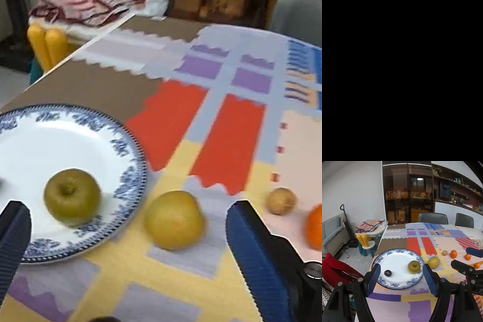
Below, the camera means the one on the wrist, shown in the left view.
- What would you say the width of the green apple near (72, 194) is? [mm] A rough figure will do. Digits only.
= 47
- what is distance of the blue-rimmed white plate near (40, 133) to the camera
[mm] A rough figure will do. Digits only.
= 366
